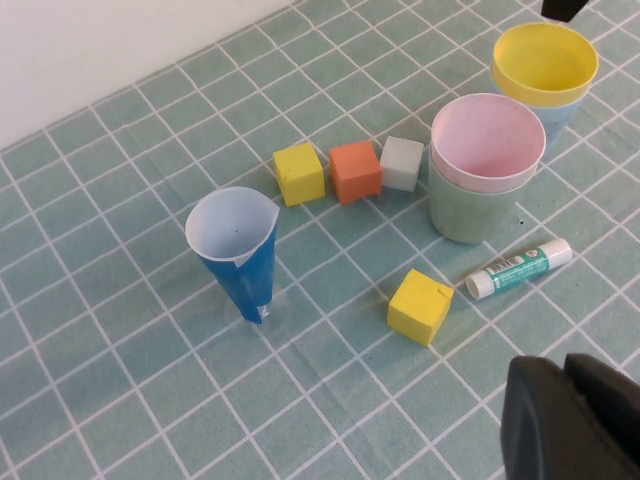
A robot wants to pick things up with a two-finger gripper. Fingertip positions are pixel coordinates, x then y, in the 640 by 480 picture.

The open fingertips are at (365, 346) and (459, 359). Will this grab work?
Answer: No

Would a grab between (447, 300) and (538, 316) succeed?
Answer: No

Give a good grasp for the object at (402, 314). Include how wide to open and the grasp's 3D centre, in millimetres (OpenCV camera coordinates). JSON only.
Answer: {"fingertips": [[384, 296], [453, 333]], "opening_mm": 58, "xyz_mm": [72, 51, 456]}

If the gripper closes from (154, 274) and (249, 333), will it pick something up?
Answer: No

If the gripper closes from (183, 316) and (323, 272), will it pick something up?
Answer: No

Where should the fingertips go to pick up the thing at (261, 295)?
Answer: [[179, 264], [300, 230]]

